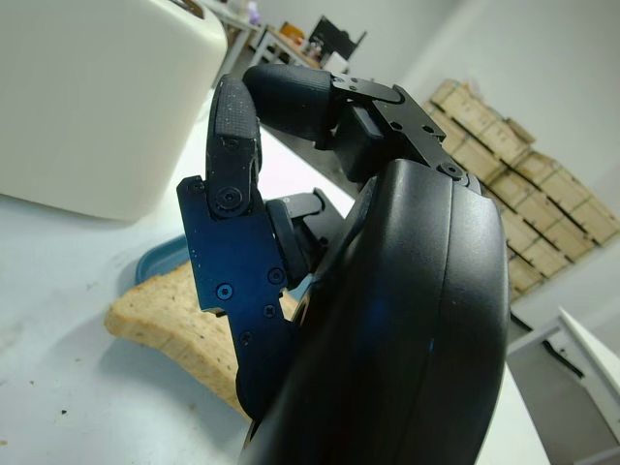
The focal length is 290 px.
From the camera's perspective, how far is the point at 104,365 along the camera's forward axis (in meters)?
0.170

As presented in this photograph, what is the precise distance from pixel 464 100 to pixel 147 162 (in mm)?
3094

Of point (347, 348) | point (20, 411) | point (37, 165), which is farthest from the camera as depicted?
point (37, 165)

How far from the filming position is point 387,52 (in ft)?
9.884

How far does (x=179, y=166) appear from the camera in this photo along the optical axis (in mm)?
340

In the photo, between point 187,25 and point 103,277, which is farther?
point 103,277

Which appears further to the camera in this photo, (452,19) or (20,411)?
(452,19)

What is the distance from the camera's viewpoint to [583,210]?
2396mm

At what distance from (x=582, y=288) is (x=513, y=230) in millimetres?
925

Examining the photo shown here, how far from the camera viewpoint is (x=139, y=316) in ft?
0.551

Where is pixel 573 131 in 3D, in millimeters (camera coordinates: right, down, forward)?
(2527, -909, 2654)

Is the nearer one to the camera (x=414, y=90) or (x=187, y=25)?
(x=187, y=25)

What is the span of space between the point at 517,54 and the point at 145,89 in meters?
3.559

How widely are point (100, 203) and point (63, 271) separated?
5.4cm

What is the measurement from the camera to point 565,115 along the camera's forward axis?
8.668ft

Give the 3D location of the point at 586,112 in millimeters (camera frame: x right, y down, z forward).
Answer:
(2594, -1060, 2585)

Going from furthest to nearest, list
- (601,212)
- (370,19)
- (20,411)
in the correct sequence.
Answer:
1. (370,19)
2. (601,212)
3. (20,411)

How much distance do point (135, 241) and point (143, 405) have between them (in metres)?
0.123

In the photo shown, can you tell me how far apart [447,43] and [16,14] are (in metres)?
3.539

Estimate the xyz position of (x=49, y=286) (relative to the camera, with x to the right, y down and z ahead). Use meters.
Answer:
(-0.158, 0.036, 0.181)

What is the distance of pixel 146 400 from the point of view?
17.0 cm

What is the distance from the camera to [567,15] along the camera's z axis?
2.426m

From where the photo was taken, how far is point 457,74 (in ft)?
9.323
